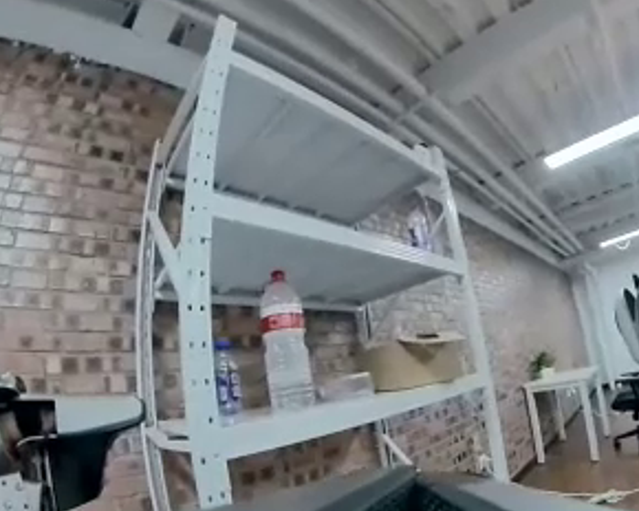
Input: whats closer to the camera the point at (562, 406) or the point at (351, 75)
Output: The point at (351, 75).
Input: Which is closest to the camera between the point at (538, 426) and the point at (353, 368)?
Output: The point at (353, 368).
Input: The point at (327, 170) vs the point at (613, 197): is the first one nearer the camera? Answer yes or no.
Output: Yes.
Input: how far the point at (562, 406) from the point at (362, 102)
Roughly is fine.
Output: 3.7 metres.
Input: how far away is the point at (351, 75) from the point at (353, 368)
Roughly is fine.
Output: 1.5 metres.
